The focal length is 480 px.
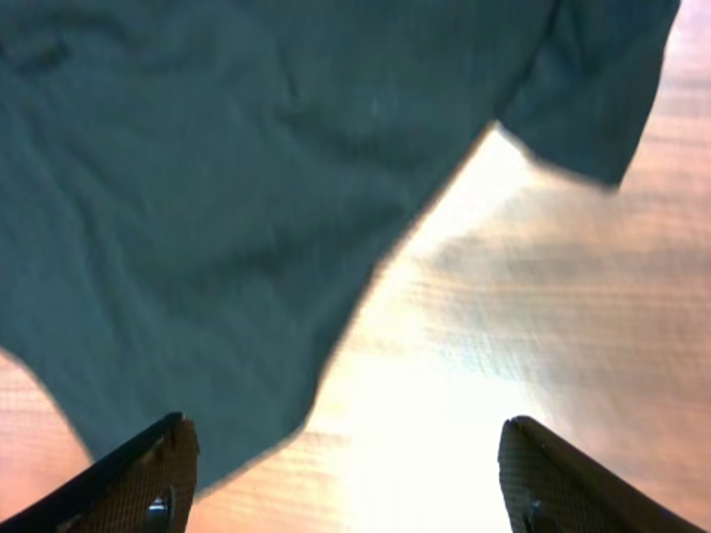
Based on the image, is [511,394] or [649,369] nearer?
[649,369]

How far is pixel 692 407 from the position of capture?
0.186m

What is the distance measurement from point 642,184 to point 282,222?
150mm

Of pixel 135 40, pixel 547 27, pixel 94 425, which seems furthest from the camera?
pixel 94 425

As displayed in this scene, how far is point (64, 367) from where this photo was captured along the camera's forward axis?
31.1 centimetres

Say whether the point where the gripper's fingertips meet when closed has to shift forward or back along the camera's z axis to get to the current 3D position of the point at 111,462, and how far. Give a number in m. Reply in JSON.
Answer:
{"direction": "back", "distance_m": 0.026}

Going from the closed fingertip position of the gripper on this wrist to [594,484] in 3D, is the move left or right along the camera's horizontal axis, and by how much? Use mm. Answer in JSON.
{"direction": "right", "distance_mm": 34}

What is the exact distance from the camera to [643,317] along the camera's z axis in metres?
0.185

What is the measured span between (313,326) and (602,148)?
14.6 cm

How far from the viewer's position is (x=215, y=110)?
0.228 metres

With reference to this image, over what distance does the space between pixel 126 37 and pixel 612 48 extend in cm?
21.9

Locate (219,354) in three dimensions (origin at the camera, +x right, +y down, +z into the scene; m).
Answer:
(-0.074, 0.048, 0.262)

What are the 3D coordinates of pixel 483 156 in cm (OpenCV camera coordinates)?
(5.1, -4.4, 19.2)

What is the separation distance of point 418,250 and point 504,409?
80 millimetres

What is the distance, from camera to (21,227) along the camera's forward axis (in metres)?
0.293

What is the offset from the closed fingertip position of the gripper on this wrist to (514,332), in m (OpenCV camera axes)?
(0.069, -0.007, 0.109)

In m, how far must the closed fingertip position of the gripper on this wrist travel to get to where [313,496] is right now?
0.192

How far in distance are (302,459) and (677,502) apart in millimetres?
172

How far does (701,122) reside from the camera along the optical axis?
0.541 feet

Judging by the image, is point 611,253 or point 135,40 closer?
point 611,253

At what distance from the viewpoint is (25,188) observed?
0.284 m

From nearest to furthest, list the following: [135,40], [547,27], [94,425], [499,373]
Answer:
[547,27], [499,373], [135,40], [94,425]

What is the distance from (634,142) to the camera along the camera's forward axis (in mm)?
173

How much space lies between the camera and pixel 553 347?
0.200 metres

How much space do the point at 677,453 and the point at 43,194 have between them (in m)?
0.346

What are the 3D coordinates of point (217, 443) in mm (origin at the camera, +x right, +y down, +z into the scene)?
(-81, 103, 278)

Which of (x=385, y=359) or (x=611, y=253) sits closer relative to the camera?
(x=611, y=253)
